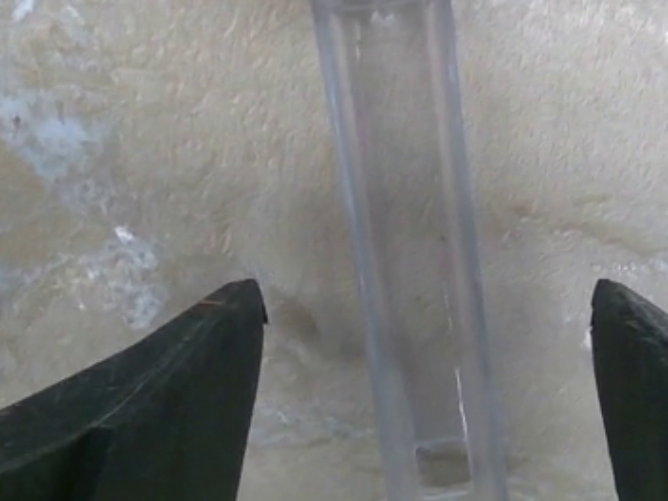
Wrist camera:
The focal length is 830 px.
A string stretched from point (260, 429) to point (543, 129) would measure 88 mm.
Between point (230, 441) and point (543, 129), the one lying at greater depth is point (543, 129).
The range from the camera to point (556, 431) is 183 mm.
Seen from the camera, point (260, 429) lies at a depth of 185 mm.
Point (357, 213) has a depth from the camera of 169 mm.
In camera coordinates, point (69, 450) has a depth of 78 mm.
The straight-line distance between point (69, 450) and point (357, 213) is 98 mm.
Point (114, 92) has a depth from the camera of 163 mm.
